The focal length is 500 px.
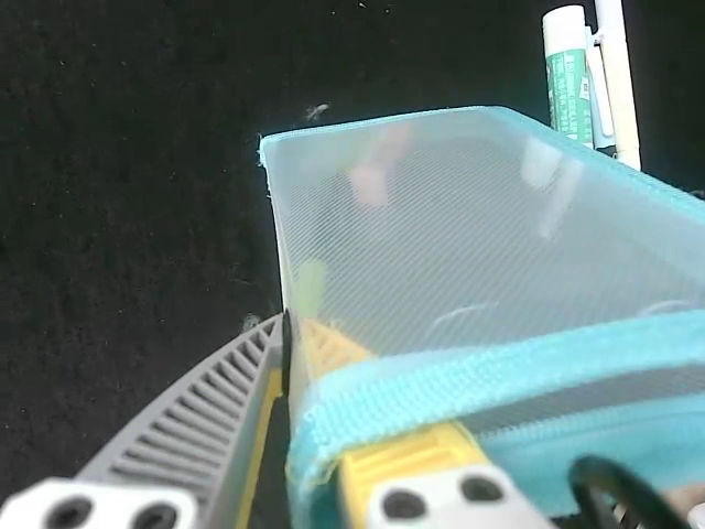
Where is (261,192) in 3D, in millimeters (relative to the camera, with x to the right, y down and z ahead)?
(-42, -35, 271)

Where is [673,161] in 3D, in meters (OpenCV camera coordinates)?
(0.185, -0.053, 0.278)

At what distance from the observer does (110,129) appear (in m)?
0.267

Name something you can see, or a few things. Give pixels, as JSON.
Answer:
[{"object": "pouch", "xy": [441, 252]}]

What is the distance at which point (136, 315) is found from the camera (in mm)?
276

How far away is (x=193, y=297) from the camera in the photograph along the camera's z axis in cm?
27.6

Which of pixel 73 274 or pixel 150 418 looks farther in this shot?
pixel 73 274

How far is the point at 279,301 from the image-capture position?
278 mm

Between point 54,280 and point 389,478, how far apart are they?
0.824 feet

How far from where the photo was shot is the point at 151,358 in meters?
0.278

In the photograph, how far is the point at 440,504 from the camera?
0.075m

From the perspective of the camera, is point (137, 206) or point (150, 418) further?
point (137, 206)

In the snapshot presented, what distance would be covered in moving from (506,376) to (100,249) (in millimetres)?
239

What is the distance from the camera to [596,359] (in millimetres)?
100

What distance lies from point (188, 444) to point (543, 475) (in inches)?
3.21

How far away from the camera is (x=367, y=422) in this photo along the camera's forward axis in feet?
0.306

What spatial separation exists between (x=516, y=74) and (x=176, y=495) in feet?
0.873
